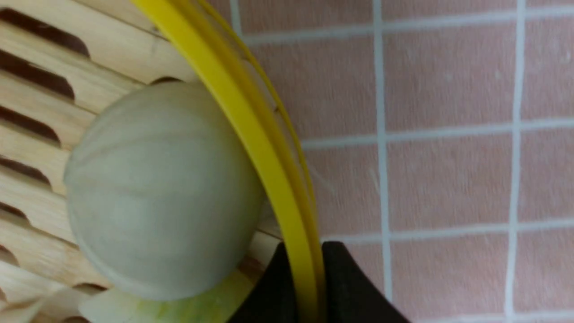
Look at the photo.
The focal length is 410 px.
How far is point (368, 172) away from point (384, 117), in centimeters? Just the number. Answer: 2.1
the depth at point (331, 35), in centimeters? Just the number. Answer: 14.4
Please tell me the depth of point (265, 290) as seen from the camera. Answer in centimeters. Just the number. Answer: 8.9
Tell me how far it is between point (437, 221) and point (415, 288). Answer in centimeters. Just the number. Answer: 2.9
Next, the distance between point (369, 101) and point (265, 290). Answer in centimeters. Just the number. Answer: 8.6
